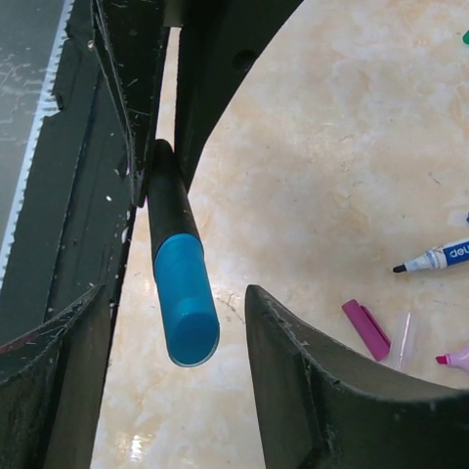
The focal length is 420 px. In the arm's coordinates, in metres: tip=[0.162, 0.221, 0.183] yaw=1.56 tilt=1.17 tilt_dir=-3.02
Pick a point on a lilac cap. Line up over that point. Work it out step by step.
Lilac cap: pixel (357, 312)
Where the gripper would land: (177, 295)
Error right in the image: about 0.073 m
Error up in the image: about 0.010 m, ignoring height (the point only appears below the landing spot because of the viewpoint)
Image right, in the arm's axes = (cos(yaw), sin(yaw)) = (cos(1.56), sin(1.56)) = (0.011, 1.000)
Image up, in the arm's axes = (-sin(yaw), cos(yaw)) = (-1.000, 0.011)
Move = error right * image right + error up * image up = 0.073 * (0.011, 1.000) + 0.010 * (-1.000, 0.011) = (-0.009, 0.073) m
Goal = tip + move = (0.162, 0.221) + (-0.009, 0.073) = (0.153, 0.294) m
Distance to move = sqrt((-0.009)^2 + 0.073^2) = 0.074 m
Lined up before moving (within 0.02 m)? 0.074 >= 0.02, so no
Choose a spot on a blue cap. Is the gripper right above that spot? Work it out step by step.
Blue cap: pixel (181, 277)
Where the gripper would land: (177, 295)
Error right in the image: about 0.010 m
Error up in the image: about 0.001 m
Image right, in the arm's axes = (cos(yaw), sin(yaw)) = (cos(1.56), sin(1.56)) = (0.011, 1.000)
Image up, in the arm's axes = (-sin(yaw), cos(yaw)) = (-1.000, 0.011)
Move = error right * image right + error up * image up = 0.010 * (0.011, 1.000) + 0.001 * (-1.000, 0.011) = (-0.001, 0.010) m
Goal = tip + move = (0.162, 0.221) + (-0.001, 0.010) = (0.161, 0.231) m
Distance to move = sqrt((-0.001)^2 + 0.010^2) = 0.010 m
Lined up (within 0.02 m)? 0.010 < 0.02, so yes
